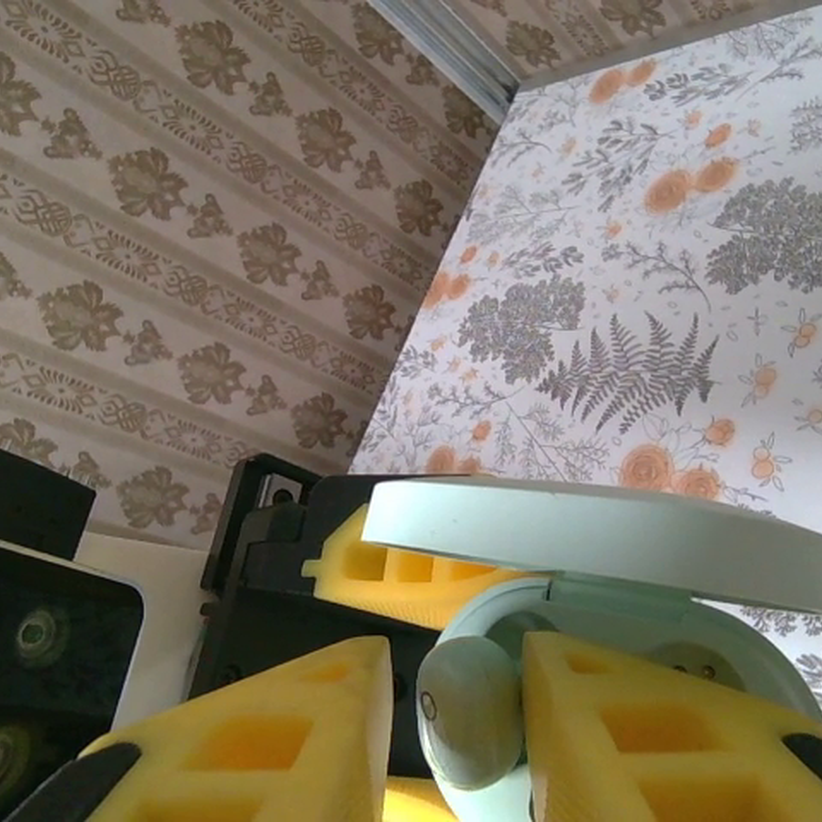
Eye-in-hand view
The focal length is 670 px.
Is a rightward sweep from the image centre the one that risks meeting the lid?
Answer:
Yes
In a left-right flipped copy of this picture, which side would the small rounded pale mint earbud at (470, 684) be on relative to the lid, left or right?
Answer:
Right
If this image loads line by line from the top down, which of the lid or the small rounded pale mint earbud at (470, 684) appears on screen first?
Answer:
The lid
